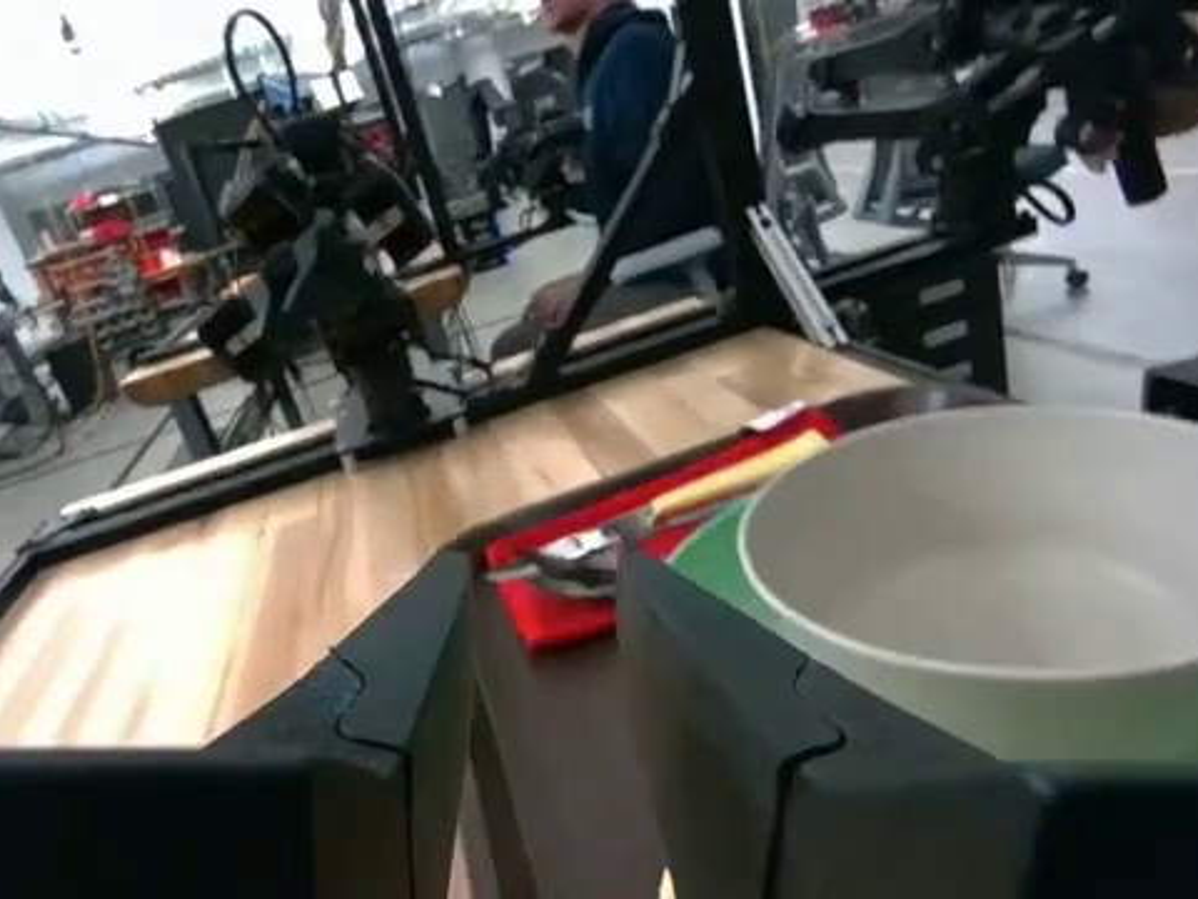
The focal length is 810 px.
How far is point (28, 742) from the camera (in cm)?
48.2
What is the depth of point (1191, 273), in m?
2.537
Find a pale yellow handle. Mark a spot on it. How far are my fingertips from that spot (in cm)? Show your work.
Where the fingertips would meet: at (556, 597), depth ≈ 11.0 cm
Pale yellow handle: at (685, 498), depth ≈ 48.4 cm
Forward = object depth − fingertip depth = 48.4 − 11.0 = 37.4 cm
Right of the fingertips ≈ 11.1 cm
Down from the fingertips ≈ 0.6 cm
Total distance = √(forward² + right² + down²) = √(37.4² + 11.1² + 0.6²) = 39.0 cm
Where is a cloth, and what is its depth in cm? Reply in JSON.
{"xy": [557, 623], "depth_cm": 41.1}
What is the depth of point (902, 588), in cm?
34.6
